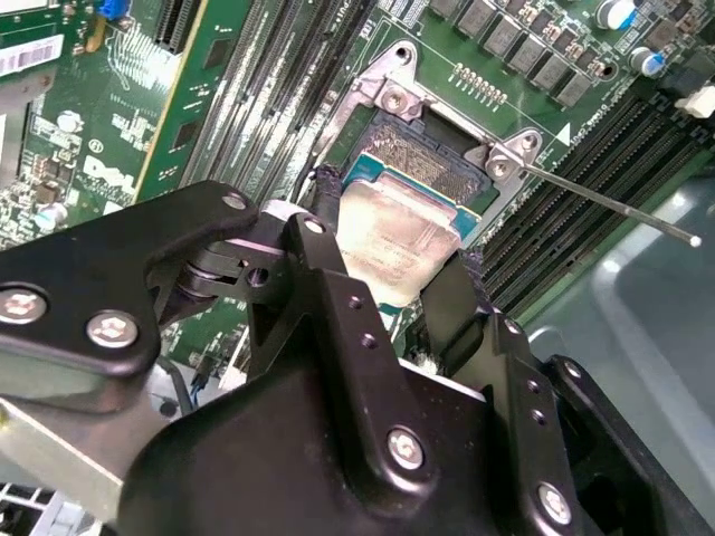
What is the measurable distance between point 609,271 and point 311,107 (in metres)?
0.140

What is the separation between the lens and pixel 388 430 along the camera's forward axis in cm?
6.3

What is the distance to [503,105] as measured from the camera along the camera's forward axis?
0.155 m

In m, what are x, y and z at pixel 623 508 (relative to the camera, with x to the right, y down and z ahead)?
(0.051, 0.046, 0.083)

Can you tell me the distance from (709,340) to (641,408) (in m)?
0.031

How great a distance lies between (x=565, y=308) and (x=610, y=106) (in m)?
0.087

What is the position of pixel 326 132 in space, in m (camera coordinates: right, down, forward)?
(-0.010, -0.049, 0.162)

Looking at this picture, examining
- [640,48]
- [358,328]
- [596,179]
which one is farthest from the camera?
[596,179]

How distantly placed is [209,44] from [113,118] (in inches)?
2.40

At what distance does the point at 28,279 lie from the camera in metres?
0.061

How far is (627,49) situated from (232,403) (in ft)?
0.528

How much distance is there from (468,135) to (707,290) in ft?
0.319

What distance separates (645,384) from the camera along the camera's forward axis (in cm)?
15.1

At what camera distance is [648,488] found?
0.083 metres

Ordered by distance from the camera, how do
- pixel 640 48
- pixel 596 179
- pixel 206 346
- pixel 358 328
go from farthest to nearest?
1. pixel 206 346
2. pixel 596 179
3. pixel 640 48
4. pixel 358 328

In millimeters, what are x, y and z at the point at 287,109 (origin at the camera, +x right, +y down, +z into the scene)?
(-24, -55, 156)

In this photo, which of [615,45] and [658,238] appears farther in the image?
[658,238]

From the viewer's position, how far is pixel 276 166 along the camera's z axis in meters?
0.169

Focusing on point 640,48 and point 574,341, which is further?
point 574,341

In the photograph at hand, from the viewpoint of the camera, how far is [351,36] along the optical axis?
0.142 metres

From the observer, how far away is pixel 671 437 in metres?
0.136

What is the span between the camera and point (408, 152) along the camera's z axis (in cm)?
16.2
